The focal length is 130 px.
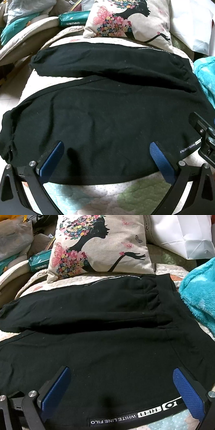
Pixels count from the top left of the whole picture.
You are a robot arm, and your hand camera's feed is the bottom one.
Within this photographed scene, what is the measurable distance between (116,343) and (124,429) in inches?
4.66

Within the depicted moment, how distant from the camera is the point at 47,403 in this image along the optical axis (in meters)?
0.062

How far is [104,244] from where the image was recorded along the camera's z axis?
0.328 m

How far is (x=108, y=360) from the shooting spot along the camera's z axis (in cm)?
16.1

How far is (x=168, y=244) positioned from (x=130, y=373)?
0.472 metres

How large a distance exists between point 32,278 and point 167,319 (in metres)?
0.545

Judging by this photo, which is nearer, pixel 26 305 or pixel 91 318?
pixel 91 318

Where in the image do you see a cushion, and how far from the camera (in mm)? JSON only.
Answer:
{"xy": [101, 237], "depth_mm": 324}

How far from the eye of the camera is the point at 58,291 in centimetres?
31.9

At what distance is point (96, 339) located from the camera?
189mm

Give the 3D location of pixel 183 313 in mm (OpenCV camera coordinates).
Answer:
(138, -19, 198)

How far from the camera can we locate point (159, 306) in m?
0.223

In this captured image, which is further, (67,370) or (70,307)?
(70,307)

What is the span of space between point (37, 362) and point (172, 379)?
19.7cm

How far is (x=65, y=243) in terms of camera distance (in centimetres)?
34.7

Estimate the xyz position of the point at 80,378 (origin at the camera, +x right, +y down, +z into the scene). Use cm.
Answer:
(-3.6, 7.0, 14.5)

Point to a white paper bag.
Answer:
(183, 221)

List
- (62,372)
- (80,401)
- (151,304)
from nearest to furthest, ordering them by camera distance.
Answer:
(62,372), (80,401), (151,304)

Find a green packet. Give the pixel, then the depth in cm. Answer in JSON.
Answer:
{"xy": [39, 261], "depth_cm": 45.5}

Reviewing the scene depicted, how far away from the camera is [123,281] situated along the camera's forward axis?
0.276 metres

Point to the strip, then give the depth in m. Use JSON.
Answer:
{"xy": [134, 415], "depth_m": 0.109}
